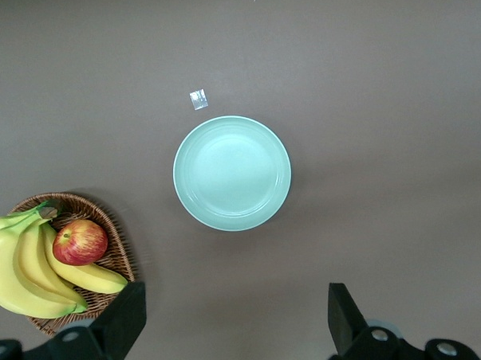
Before approaching the pale mint-green round plate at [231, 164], how far must I move horizontally and vertically to be lined up? A rough figure will do. Answer: 4 cm to the left and 4 cm up
What's the lateral misalignment of the apple relative to the jaws? A rough figure will do. Answer: 27 cm to the left
What's the approach-axis offset to the pale mint-green round plate from the fingertips? A rough figure will do. Answer: ~38 cm
How far in front of the tool tip does the apple sit along the approach axis, ignoring sideways offset? A rough figure will do. Answer: ~31 cm
